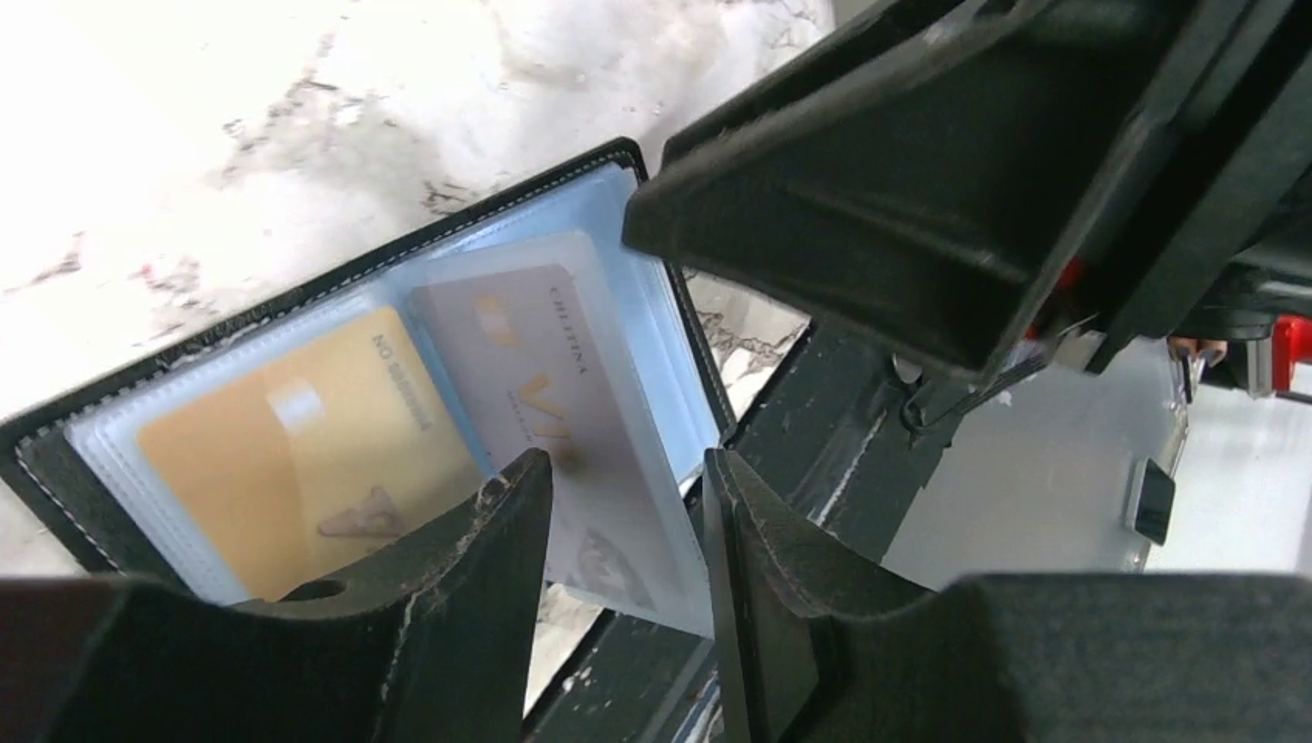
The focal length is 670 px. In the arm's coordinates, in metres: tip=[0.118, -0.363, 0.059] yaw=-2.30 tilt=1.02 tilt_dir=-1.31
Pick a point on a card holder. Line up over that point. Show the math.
Card holder: at (229, 468)
Going straight down, the gripper lands at: (629, 464)
Offset right in the image ≈ -0.070 m
Offset up in the image ≈ 0.003 m
Image right, in the arm's axes = (cos(yaw), sin(yaw)) = (cos(-2.30), sin(-2.30)) = (-0.666, -0.746)
Image up, in the arm's axes = (-sin(yaw), cos(yaw)) = (0.746, -0.666)
Move = offset right × image right + offset up × image up = -0.070 × (-0.666, -0.746) + 0.003 × (0.746, -0.666) = (0.049, 0.050) m
New position = tip + move = (0.118, -0.363) + (0.049, 0.050) = (0.167, -0.313) m
Distance to move = √(0.049² + 0.050²) = 0.070 m
Already lined up (within 0.02 m)? 0.070 ≥ 0.02, so no
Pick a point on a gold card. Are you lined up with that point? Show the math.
Gold card: at (311, 460)
Going straight down, the gripper lands at: (629, 464)
Offset right in the image ≈ -0.055 m
Offset up in the image ≈ 0.003 m
Image right, in the arm's axes = (cos(yaw), sin(yaw)) = (cos(-2.30), sin(-2.30)) = (-0.666, -0.746)
Image up, in the arm's axes = (-sin(yaw), cos(yaw)) = (0.746, -0.666)
Move = offset right × image right + offset up × image up = -0.055 × (-0.666, -0.746) + 0.003 × (0.746, -0.666) = (0.039, 0.039) m
New position = tip + move = (0.118, -0.363) + (0.039, 0.039) = (0.157, -0.324) m
Distance to move = √(0.039² + 0.039²) = 0.055 m
Lined up (within 0.02 m)? 0.055 ≥ 0.02, so no
